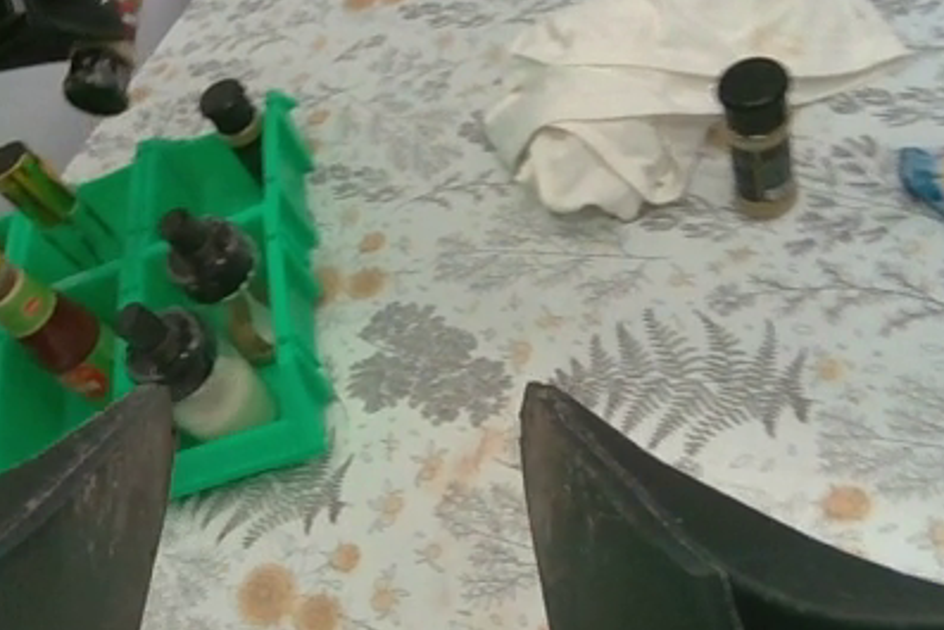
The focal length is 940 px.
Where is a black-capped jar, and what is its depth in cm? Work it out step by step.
Location: (757, 86)
Edges: (729, 140), (788, 136)
Size in the image = sqrt((788 - 729)^2 + (140 - 136)^2) = 59 px
Physical size ≈ 3.3 cm
Depth = focal length * physical size / size in the image = 940 * 3.3 / 59 = 52.6 cm
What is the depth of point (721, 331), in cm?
56.7
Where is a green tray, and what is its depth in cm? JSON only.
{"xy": [10, 410], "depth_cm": 68.1}
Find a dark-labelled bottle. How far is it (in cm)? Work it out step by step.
Location: (58, 331)
Edges: (17, 338), (60, 293)
Size in the image = sqrt((60 - 17)^2 + (338 - 293)^2) = 62 px
Physical size ≈ 4.0 cm
Depth = focal length * physical size / size in the image = 940 * 4.0 / 62 = 60.6 cm
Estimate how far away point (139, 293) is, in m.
0.672
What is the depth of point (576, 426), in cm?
12.1
